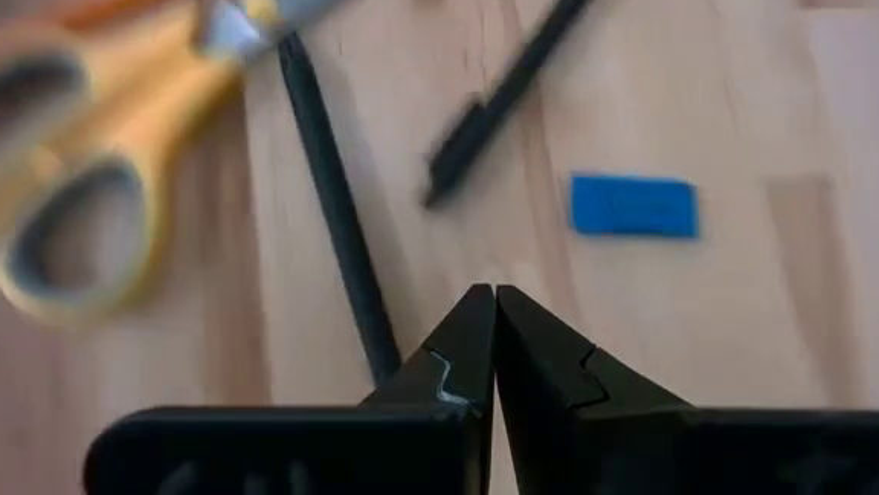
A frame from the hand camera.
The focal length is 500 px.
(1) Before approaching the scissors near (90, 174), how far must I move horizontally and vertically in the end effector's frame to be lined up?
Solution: left by 11.4 centimeters; up by 2.1 centimeters
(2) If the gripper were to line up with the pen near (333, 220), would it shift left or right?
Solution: left
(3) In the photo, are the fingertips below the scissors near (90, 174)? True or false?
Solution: true
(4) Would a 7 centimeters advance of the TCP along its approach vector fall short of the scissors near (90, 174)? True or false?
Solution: false
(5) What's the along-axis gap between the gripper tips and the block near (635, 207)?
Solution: about 6.2 centimeters
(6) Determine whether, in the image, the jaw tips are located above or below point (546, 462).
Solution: above
